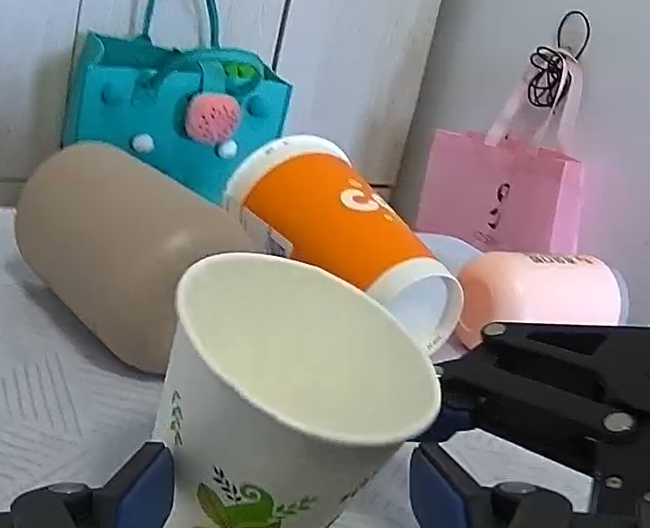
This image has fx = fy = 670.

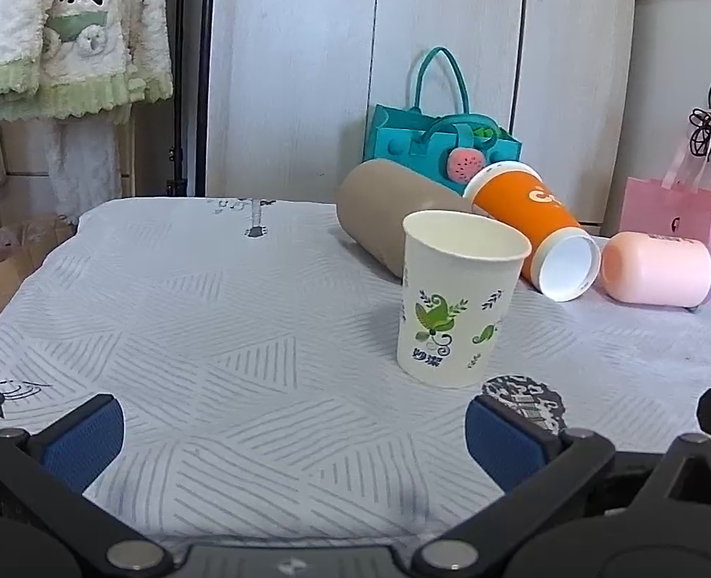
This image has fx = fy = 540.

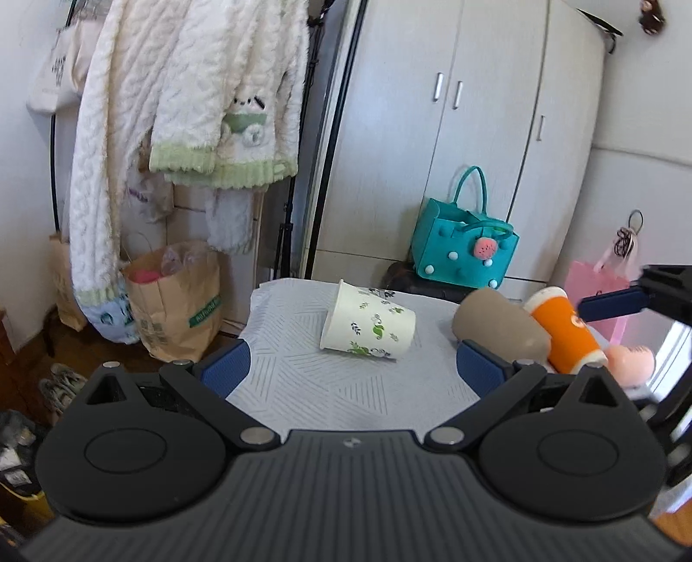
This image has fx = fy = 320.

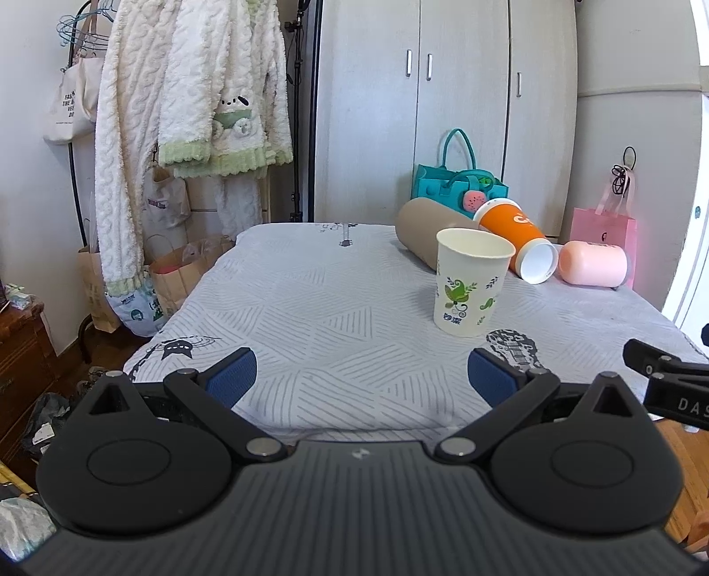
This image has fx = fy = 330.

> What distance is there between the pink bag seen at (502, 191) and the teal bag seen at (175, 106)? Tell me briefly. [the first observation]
Looks like 21.1 inches.
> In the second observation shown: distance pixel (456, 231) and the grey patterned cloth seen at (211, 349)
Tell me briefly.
~5.9 inches
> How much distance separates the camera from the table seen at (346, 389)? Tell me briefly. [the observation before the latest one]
10.3 inches from the camera.
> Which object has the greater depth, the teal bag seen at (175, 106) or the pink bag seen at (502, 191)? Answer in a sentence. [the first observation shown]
The pink bag is further away.
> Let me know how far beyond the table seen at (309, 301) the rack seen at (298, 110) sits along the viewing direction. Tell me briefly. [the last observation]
34.2 inches.
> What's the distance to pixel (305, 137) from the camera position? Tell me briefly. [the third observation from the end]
Roughly 42.3 inches from the viewpoint.
